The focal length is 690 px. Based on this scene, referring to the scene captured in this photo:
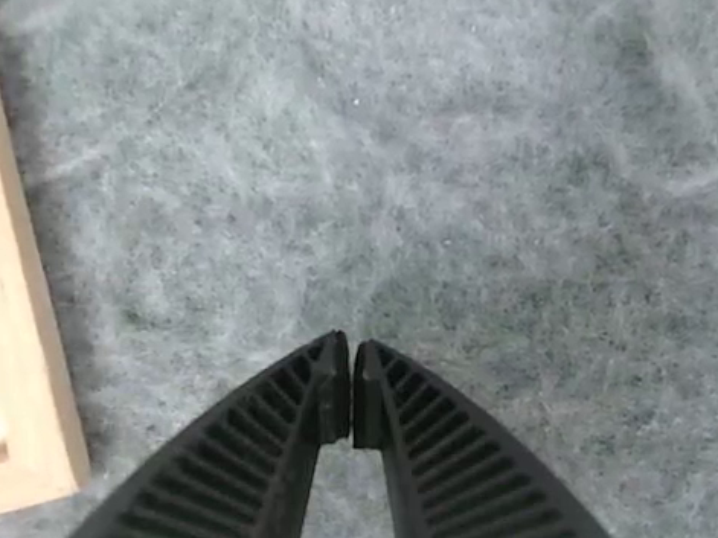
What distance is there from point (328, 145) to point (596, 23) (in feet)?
0.21

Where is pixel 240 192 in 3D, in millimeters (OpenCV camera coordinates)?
(-25, -16, 143)

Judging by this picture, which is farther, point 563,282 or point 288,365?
point 563,282

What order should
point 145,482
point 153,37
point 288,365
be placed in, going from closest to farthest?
point 145,482
point 288,365
point 153,37

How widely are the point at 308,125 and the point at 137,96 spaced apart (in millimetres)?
35

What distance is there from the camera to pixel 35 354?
133mm

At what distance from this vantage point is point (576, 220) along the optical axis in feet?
0.48

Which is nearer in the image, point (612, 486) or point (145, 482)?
point (145, 482)

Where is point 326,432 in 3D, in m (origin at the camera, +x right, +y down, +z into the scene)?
(-0.005, 0.027, 0.118)

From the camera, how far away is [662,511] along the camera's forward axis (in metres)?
0.15

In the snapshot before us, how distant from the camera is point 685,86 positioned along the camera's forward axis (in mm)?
147

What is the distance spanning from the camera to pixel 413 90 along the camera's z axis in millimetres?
144

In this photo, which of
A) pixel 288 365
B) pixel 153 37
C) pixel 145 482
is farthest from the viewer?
pixel 153 37

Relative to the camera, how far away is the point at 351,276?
0.14m

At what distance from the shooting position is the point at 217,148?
0.469 feet

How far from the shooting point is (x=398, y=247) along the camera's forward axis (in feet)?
0.47

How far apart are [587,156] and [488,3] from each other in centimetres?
3.9

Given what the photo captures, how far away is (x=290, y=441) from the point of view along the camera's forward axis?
10.3 centimetres

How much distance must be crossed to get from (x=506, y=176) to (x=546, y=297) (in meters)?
0.03

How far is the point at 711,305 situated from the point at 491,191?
0.05 metres

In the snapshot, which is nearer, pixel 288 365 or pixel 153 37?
pixel 288 365

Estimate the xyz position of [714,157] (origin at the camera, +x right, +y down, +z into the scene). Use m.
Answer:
(0.077, -0.024, 0.148)
